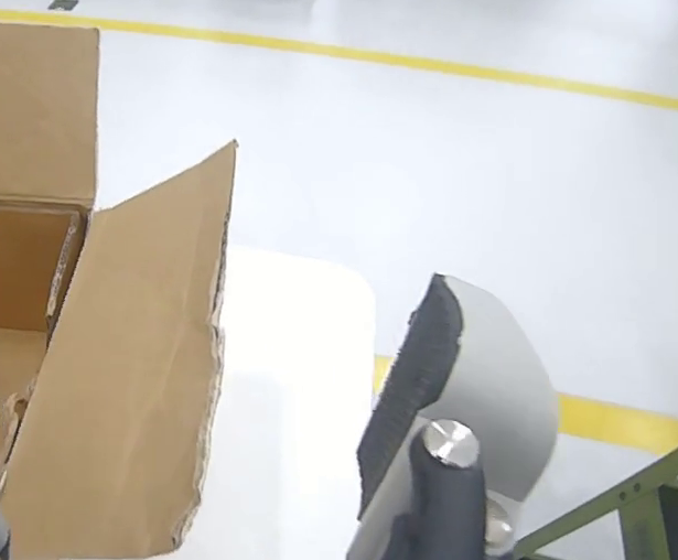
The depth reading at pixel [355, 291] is 0.6 m.
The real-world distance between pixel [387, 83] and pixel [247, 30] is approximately 0.6 m.
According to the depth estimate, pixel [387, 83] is 2.0 m from the camera.
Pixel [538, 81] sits 2.2 m from the camera.
